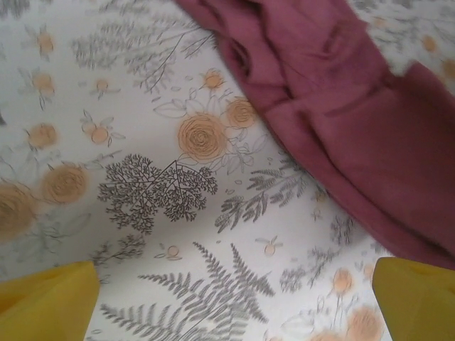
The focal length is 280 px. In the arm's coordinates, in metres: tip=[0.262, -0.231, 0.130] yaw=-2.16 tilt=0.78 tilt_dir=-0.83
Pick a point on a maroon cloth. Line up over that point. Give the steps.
Maroon cloth: at (370, 131)
Going straight down, the gripper lands at: (198, 264)
Error right in the picture ≈ 0.144 m
Error up in the picture ≈ 0.107 m
Picture right, in the arm's axes = (cos(yaw), sin(yaw)) = (cos(-2.16), sin(-2.16)) = (-0.556, -0.831)
Picture up, in the arm's axes = (-sin(yaw), cos(yaw)) = (0.831, -0.556)
Move = error right × picture right + error up × picture up = 0.144 × (-0.556, -0.831) + 0.107 × (0.831, -0.556) = (0.009, -0.179) m
Goal = tip + move = (0.262, -0.231) + (0.009, -0.179) = (0.271, -0.410) m
Distance to move = √(0.009² + (-0.179)²) = 0.179 m
Already lined up (within 0.02 m)? 0.179 ≥ 0.02, so no
